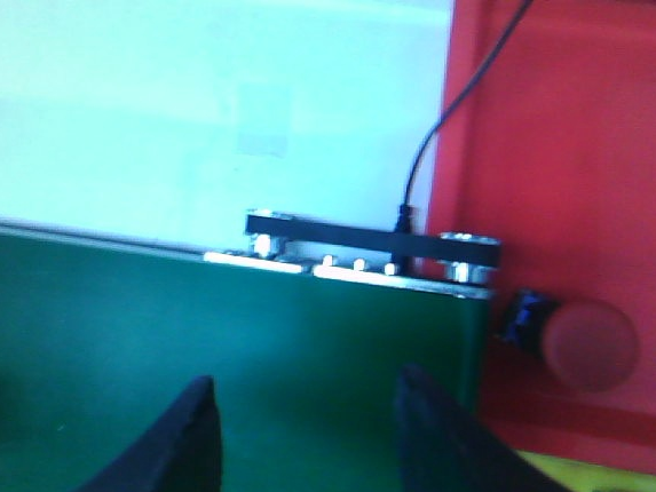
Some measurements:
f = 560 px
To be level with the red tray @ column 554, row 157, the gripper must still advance 20.7 centimetres.
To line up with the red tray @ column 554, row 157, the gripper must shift right.
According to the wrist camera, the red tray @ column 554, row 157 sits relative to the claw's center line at 1.7 centimetres up.
